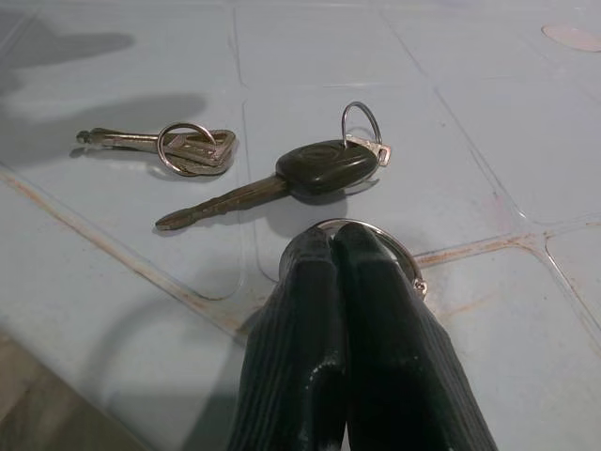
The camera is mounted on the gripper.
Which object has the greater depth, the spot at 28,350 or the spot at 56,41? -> The spot at 56,41.
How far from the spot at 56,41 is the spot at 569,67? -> 0.331 meters.
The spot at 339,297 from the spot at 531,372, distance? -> 0.074 meters.
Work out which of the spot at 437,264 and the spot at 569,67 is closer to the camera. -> The spot at 437,264.
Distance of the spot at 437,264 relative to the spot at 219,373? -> 0.078 meters.
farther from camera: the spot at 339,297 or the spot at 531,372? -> The spot at 531,372.
